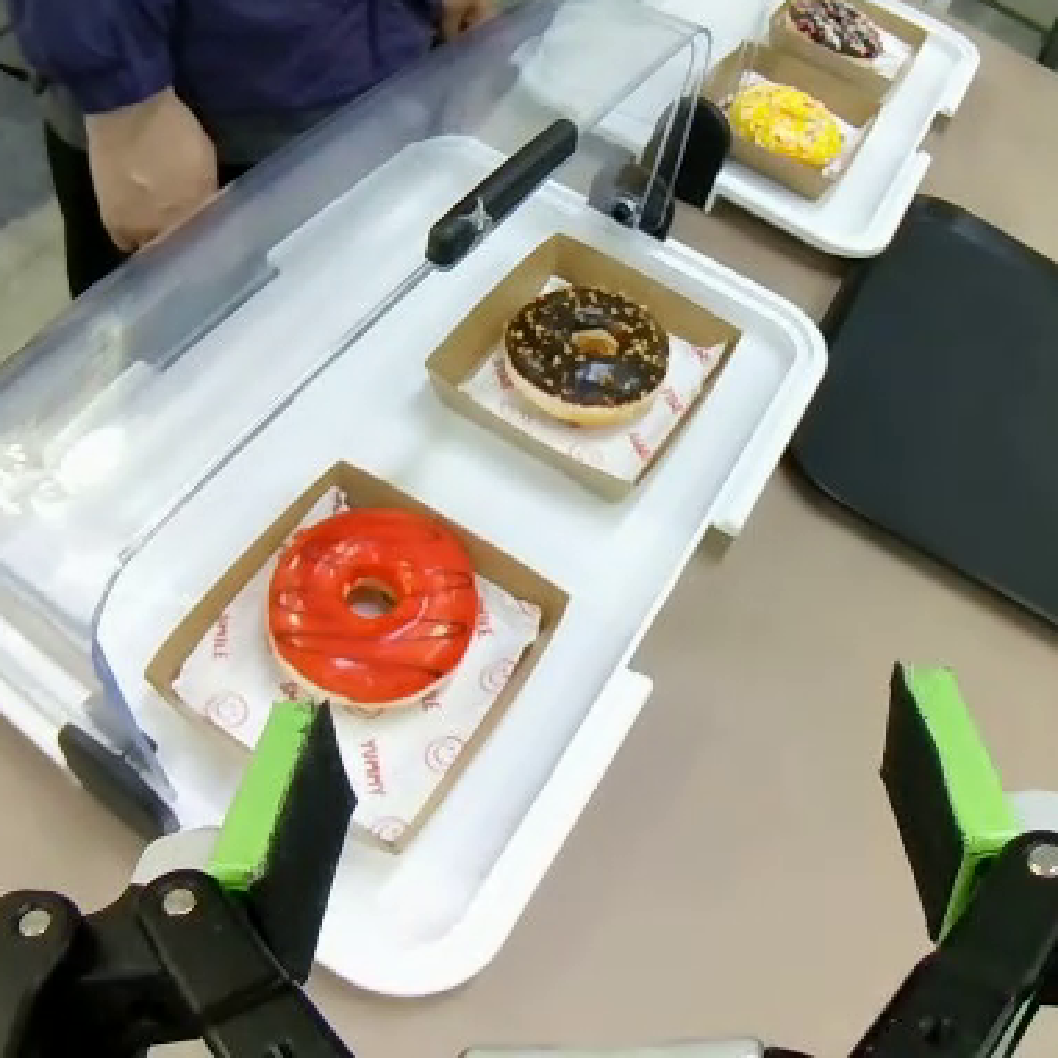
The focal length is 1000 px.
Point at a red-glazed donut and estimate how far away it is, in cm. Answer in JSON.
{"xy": [395, 559], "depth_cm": 43.4}
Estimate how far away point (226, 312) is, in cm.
36.8
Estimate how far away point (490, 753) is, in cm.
42.2
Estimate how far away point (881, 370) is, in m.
0.637
